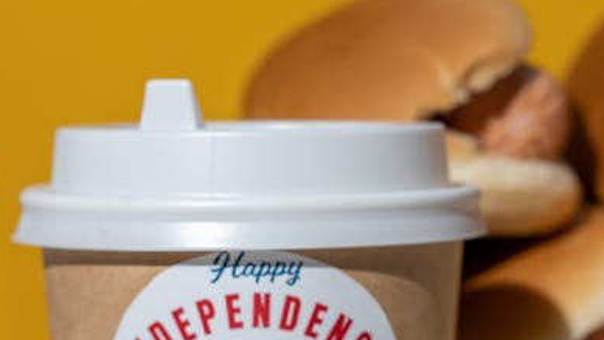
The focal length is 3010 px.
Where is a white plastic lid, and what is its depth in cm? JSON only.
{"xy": [246, 182], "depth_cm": 55.8}
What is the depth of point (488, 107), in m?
0.666
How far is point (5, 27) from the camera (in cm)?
97.3
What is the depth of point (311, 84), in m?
0.681
